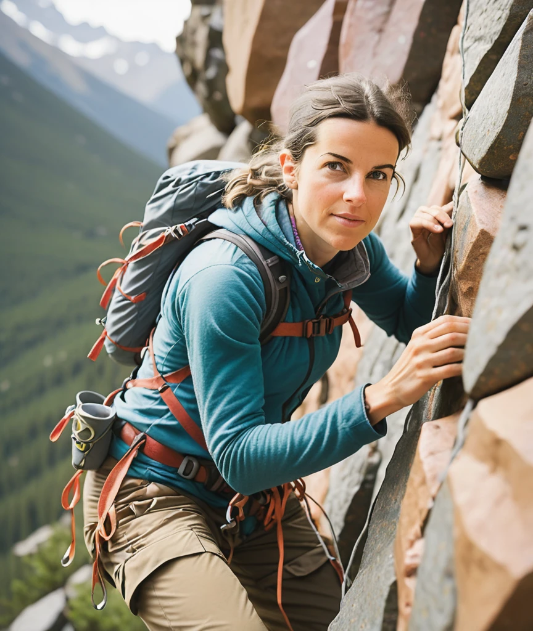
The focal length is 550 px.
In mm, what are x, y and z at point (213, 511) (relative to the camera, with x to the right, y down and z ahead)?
(-205, 752, 2096)

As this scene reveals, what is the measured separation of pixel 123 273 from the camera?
2.27m

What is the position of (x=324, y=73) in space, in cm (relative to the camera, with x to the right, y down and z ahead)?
(49, -202, 455)

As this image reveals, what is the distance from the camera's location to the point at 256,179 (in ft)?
6.68

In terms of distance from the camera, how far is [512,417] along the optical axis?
3.03ft

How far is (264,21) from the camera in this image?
5.75 meters

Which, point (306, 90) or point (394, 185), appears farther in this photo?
point (394, 185)

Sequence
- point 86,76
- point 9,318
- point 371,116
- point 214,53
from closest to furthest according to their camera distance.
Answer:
point 371,116, point 214,53, point 9,318, point 86,76

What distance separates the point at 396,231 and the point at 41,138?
20871 millimetres

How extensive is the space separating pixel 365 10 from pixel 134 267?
9.82 ft

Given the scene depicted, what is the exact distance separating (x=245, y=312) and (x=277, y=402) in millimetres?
508

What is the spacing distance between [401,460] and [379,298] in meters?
0.89

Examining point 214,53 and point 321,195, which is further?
point 214,53

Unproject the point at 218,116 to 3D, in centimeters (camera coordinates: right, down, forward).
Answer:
(-81, -335, 917)

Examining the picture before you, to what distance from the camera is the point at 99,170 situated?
23.3 m

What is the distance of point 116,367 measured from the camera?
15.6 m

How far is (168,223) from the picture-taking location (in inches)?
84.2

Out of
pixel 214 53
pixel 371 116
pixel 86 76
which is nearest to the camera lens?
pixel 371 116

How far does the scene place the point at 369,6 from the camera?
3.94 metres

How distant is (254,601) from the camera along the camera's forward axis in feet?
7.37

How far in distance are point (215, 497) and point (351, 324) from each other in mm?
863

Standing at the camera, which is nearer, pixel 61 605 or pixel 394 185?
pixel 394 185

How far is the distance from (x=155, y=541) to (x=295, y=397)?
70cm
